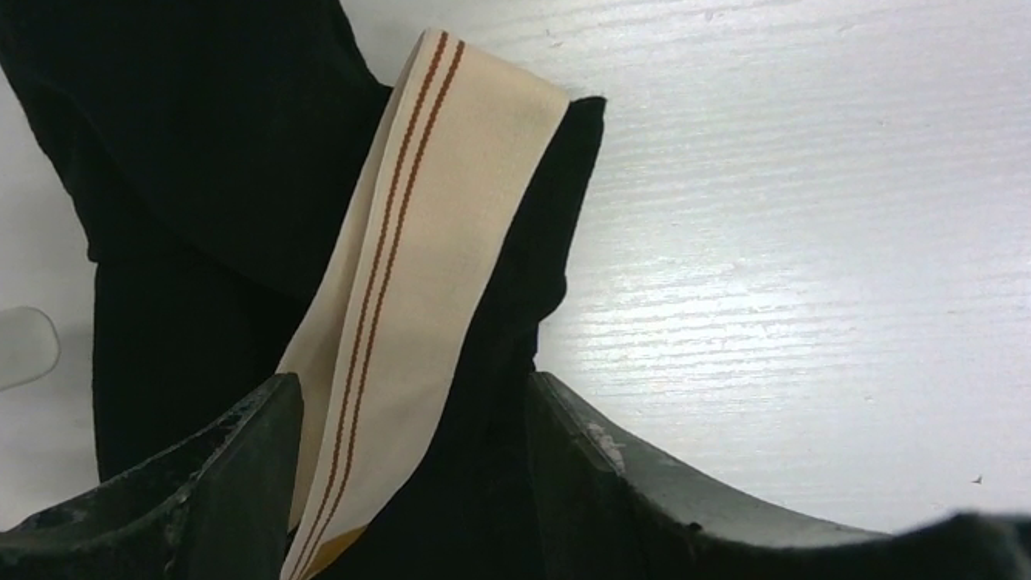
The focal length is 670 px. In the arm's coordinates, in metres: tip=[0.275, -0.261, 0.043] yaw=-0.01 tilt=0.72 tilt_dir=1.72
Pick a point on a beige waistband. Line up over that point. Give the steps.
Beige waistband: pixel (420, 239)
Spot straight below the gripper: (418, 374)
Error right in the image ≈ 0.002 m
Error up in the image ≈ 0.032 m
Image right, in the arm's axes = (cos(yaw), sin(yaw)) = (cos(-0.01), sin(-0.01)) = (1.000, -0.010)
Image up, in the arm's axes = (-sin(yaw), cos(yaw)) = (0.010, 1.000)
Move = error right × image right + error up × image up = 0.002 × (1.000, -0.010) + 0.032 × (0.010, 1.000) = (0.002, 0.032) m
Target = tip + move = (0.275, -0.261) + (0.002, 0.032) = (0.277, -0.229) m
Length of the move = √(0.002² + 0.032²) = 0.032 m
Lined up before moving (within 0.02 m)? 0.032 ≥ 0.02, so no
